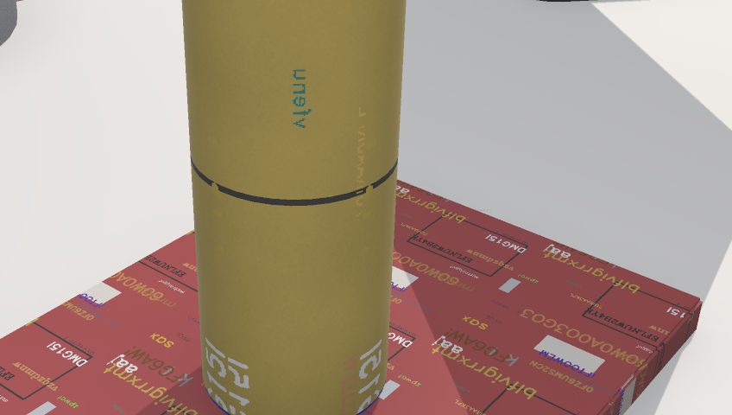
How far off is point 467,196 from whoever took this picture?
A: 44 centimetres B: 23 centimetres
A
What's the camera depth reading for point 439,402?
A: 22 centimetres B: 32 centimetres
B
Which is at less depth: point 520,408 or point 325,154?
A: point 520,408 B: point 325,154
B
